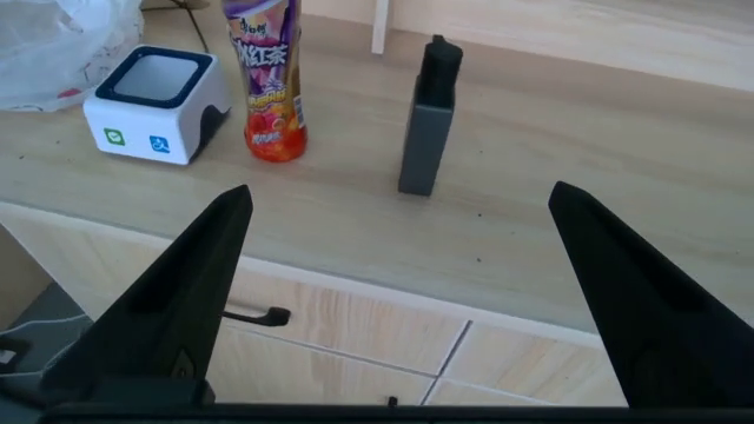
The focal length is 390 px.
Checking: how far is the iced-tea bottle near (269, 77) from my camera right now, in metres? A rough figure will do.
0.33 m
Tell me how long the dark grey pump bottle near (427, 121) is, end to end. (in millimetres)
139 mm
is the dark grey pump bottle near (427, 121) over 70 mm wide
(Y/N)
N
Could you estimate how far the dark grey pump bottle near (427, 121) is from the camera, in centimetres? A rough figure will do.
32 cm
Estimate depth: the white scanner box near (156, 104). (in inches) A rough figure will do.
14 in
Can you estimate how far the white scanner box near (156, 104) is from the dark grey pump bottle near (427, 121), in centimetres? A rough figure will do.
25 cm
